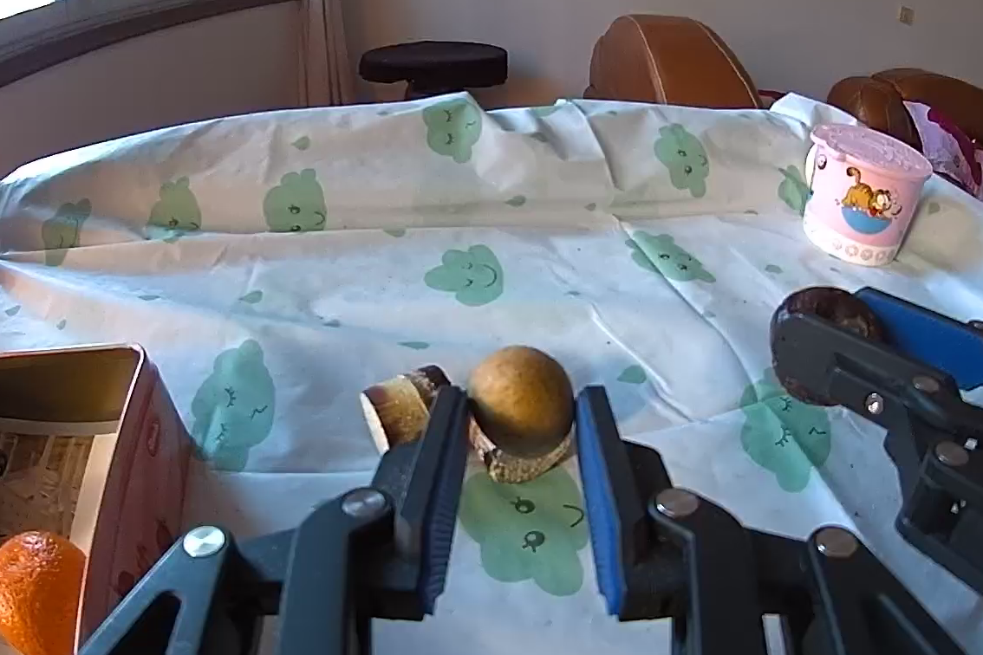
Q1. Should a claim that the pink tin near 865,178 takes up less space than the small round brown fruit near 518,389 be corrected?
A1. yes

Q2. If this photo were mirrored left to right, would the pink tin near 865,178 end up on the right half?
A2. no

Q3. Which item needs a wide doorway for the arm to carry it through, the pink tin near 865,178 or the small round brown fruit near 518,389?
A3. the pink tin

